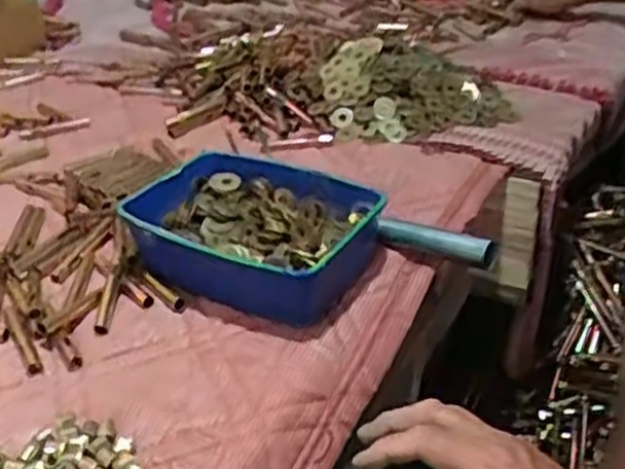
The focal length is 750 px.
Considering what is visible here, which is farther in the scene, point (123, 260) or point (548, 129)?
point (548, 129)

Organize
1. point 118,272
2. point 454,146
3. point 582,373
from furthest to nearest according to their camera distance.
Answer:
point 582,373 → point 454,146 → point 118,272

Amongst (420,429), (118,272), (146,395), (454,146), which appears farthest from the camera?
(454,146)

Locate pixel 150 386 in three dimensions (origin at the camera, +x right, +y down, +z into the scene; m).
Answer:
(-0.119, 0.111, 0.553)

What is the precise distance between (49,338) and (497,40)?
947 mm

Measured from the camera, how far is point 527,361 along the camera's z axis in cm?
104.7

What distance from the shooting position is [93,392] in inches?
21.73

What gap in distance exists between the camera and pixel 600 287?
1101mm

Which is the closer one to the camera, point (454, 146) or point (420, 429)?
point (420, 429)

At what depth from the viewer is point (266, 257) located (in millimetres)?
643

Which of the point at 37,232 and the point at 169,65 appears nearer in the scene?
the point at 37,232

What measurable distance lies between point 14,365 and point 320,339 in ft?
0.767

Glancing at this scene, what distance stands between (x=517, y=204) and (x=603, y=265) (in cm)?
33.4

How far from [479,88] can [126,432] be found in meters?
0.701

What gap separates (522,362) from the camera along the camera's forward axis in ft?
3.416

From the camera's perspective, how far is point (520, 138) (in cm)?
90.7

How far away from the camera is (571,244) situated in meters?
1.068

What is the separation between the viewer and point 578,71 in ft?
3.741

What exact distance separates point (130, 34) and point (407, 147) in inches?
23.79

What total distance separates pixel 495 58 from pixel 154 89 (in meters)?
0.517

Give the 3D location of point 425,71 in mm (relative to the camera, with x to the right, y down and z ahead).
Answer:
(141, -204, 943)

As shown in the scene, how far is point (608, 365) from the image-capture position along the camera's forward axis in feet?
3.417

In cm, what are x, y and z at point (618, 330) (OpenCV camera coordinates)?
(43.3, 13.6, 106.8)
